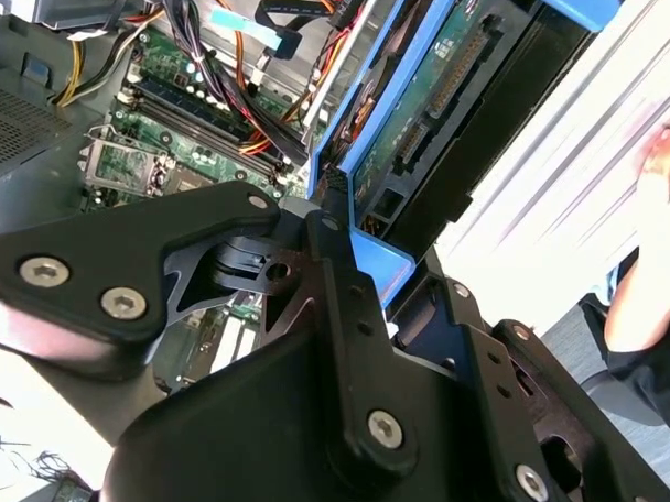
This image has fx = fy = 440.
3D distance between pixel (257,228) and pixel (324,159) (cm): 9.3
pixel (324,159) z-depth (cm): 18.9
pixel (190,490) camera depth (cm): 5.1
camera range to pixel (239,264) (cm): 10.8
